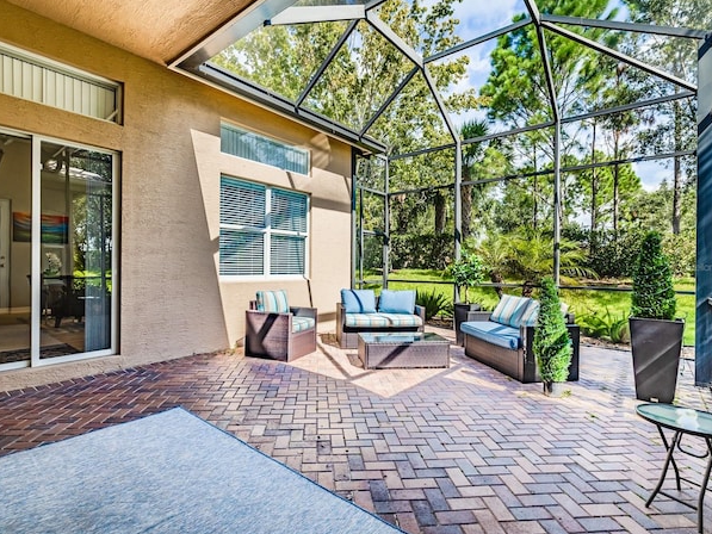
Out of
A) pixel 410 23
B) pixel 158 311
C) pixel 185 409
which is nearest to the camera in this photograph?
pixel 185 409

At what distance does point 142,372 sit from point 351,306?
10.6ft

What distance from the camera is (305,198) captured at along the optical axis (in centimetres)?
735

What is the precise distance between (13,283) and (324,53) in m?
7.77

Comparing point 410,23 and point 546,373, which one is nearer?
point 546,373

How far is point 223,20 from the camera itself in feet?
12.5

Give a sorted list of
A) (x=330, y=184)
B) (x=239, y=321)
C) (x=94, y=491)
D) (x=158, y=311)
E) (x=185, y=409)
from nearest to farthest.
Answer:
(x=94, y=491) → (x=185, y=409) → (x=158, y=311) → (x=239, y=321) → (x=330, y=184)

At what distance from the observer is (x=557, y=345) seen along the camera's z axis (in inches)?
152

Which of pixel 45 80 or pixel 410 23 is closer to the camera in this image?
pixel 45 80

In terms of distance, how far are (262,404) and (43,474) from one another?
5.46ft

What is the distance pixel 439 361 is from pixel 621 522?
2944 millimetres

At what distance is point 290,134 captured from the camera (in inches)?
270

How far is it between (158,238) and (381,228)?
23.1 feet

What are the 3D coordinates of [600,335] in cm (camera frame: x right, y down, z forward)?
(473, 133, 706)

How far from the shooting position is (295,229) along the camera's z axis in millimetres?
7146

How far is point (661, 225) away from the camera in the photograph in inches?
352

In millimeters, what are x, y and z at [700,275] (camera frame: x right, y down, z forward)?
(4351, 114, 4628)

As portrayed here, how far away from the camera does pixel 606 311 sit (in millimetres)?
7298

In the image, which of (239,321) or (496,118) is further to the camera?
(496,118)

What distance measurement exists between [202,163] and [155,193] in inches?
34.8

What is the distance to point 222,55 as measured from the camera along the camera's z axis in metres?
5.54

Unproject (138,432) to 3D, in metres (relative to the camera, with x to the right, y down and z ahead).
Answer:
(-1.80, 1.37, 2.95)

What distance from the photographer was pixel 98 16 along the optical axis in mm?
3817
